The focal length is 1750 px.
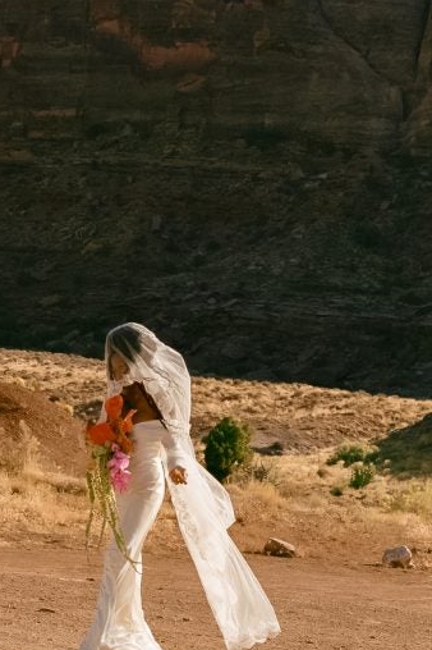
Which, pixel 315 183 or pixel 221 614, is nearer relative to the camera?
pixel 221 614

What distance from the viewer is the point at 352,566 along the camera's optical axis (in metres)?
20.0

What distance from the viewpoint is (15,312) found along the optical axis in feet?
218

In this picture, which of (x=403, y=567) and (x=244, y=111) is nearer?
(x=403, y=567)

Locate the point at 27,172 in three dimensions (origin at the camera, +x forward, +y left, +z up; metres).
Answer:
(73.95, 7.97, 6.45)

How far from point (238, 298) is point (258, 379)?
19.9ft

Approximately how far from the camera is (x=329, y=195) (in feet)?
231

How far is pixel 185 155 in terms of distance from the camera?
72.4 m

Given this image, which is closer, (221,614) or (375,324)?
(221,614)

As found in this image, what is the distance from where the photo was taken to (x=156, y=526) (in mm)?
21643

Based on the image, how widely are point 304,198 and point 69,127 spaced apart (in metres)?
11.5

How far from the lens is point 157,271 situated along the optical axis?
67700mm

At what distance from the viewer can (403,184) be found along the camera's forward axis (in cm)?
7089

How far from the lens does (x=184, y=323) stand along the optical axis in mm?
63674

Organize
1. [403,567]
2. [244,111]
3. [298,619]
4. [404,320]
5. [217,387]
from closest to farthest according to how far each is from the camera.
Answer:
[298,619] < [403,567] < [217,387] < [404,320] < [244,111]

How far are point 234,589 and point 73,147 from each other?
2523 inches

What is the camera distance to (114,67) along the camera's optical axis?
75.2 m

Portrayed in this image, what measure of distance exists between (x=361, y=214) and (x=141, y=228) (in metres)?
8.71

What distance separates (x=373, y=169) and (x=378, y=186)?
1.08 meters

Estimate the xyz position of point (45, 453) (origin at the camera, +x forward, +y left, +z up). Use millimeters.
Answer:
(26076, 2560, -1926)

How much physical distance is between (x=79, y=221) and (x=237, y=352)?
498 inches

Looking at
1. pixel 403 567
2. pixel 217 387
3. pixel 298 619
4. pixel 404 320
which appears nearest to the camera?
pixel 298 619

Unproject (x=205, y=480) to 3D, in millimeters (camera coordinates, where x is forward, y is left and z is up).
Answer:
(11377, 70, -1014)
